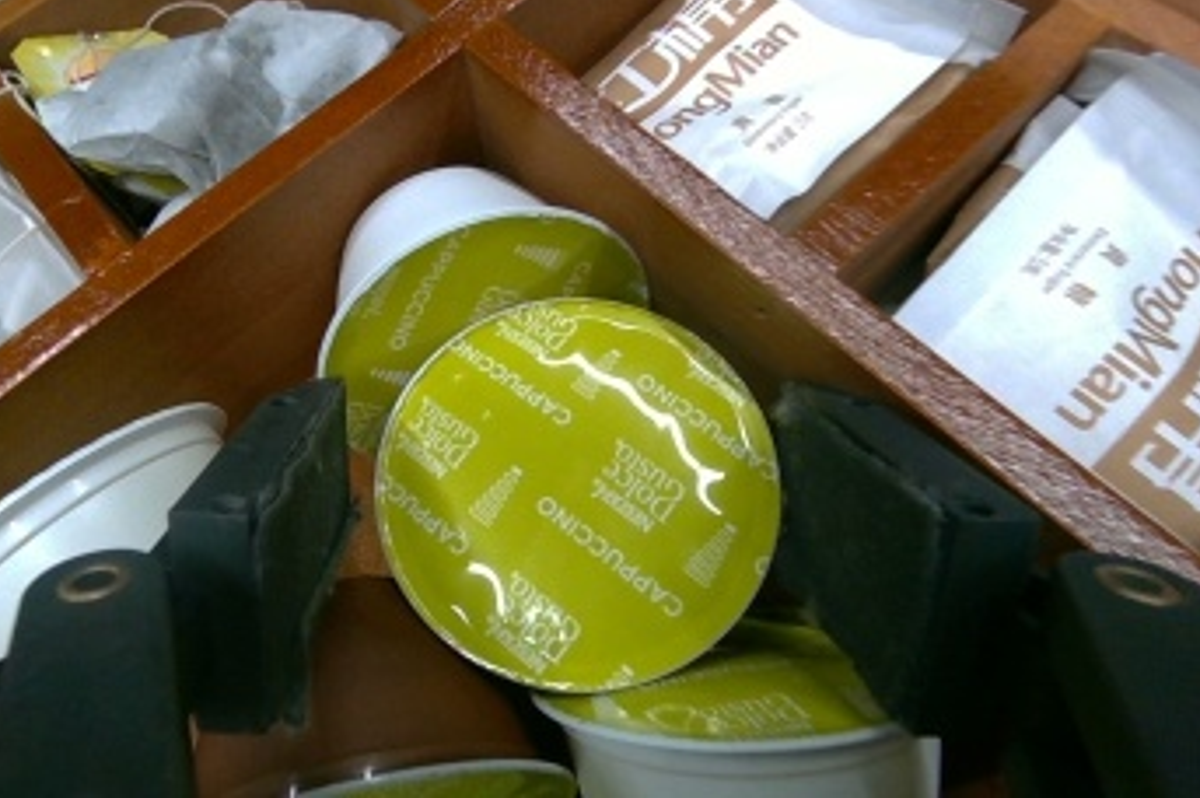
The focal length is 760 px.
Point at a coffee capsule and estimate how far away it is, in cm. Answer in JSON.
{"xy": [575, 481], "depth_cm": 8.2}
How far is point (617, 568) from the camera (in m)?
0.09
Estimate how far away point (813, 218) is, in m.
0.10
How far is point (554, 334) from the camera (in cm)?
8.8
